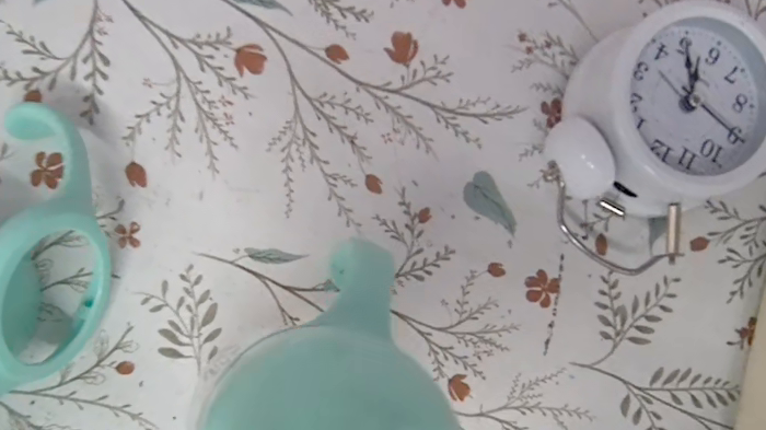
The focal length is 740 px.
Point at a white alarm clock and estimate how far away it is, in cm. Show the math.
Pixel: (674, 100)
Endpoints: (627, 29), (708, 197)
Span in the image = √((708 - 627)² + (197 - 29)²) = 187 px
Real span ≈ 7.7 cm
Distance = focal length · real span / span in the image = 740 · 7.7 / 187 = 30.5 cm
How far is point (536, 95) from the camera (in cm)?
36.4
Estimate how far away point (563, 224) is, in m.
0.346
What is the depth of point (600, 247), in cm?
35.9
